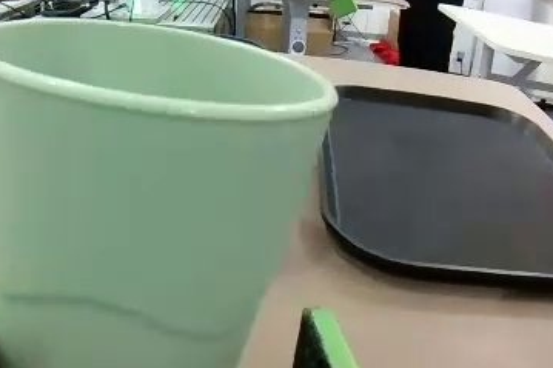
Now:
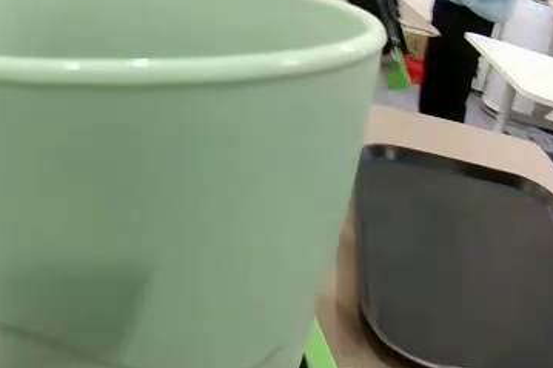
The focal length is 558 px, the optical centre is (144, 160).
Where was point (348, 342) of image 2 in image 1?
[315, 250]
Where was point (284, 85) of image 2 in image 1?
moved
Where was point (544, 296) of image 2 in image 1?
[528, 204]
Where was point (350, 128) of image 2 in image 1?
moved
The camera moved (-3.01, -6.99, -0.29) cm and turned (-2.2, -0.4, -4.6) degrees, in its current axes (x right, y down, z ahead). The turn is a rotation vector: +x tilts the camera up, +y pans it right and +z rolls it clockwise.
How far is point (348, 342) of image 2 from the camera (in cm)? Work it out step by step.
In image 1: (315, 250)
Lens distortion: too large to triangulate
Estimated depth ≈ 34.3 cm
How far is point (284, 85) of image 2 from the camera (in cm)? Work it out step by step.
In image 1: it moved, so can't triangulate
Estimated depth ≈ 6.1 cm
